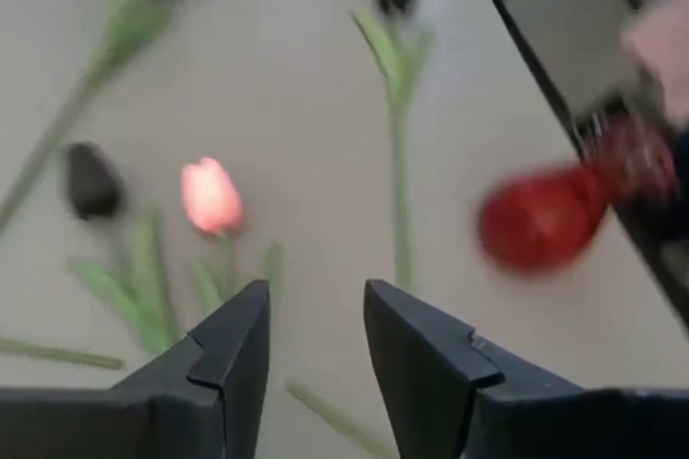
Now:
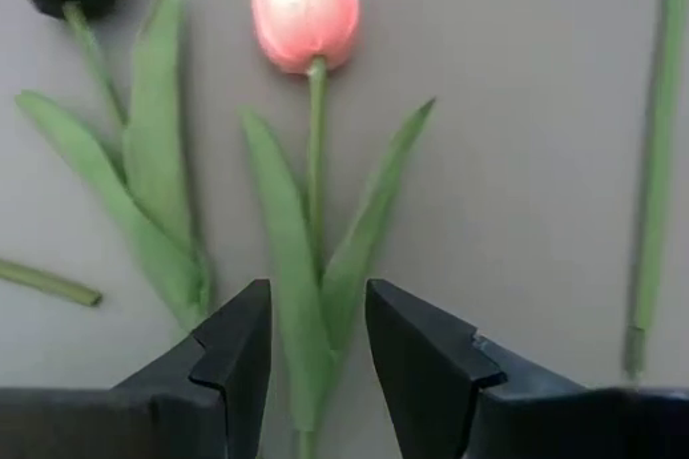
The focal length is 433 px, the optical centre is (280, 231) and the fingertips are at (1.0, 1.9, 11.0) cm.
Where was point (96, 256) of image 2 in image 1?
[115, 342]
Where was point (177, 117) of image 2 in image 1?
[153, 265]
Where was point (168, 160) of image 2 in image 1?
[154, 286]
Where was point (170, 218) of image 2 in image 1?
[158, 314]
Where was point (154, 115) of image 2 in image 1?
[141, 265]
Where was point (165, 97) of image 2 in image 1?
[150, 253]
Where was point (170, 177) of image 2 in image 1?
[153, 295]
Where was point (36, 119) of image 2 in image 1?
[79, 272]
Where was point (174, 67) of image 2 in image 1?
[152, 239]
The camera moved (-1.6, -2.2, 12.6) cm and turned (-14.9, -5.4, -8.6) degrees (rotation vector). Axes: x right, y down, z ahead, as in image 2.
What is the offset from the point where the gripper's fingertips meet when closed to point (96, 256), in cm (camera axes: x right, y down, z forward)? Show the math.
Match in image 1: (115, 342)
Lens distortion: small
Corrected for the turn = (115, 342) rotated by (14.9, 5.4, 8.6) degrees = (158, 204)
Shift in x = 158 - 96 = 62 px
Pixels from centre = 158 - 280 = -122 px
Depth = (focal length * move right - pixels from centre * move ahead) / shift = (433 * (-1.6) - (-122) * 12.6) / 62 = (-692.8 - (-1537.2)) / 62 = 844.4 / 62 = 13.6 cm
Right of the camera = (x - centre x) * depth / focal length = (96 - 280) * 13.6 / 433 = -5.8 cm
Down from the camera = (y - centre y) * depth / focal length = (256 - 231) * 13.6 / 433 = 0.8 cm
Offset = (right, down, depth) - fingertips = (-5.8, 0.8, 13.6) - (1.0, 1.9, 11.0) = (-6.8, -1.1, 2.6) cm
Between the fingers? no
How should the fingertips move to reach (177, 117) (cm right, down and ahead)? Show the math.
Match in image 1: (153, 265)
Lens distortion: small, but the shift is too small to rely on once the turn is undone
Depth ≈ 13.1 cm
Right of the camera = (x - centre x) * depth / focal length = (177 - 280) * 13.1 / 433 = -3.1 cm
Down from the camera = (y - centre y) * depth / focal length = (117 - 231) * 13.1 / 433 = -3.4 cm
Offset = (right, down, depth) - fingertips = (-3.1, -3.4, 13.1) - (1.0, 1.9, 11.0) = (-4.1, -5.3, 2.1) cm
Between the fingers? no
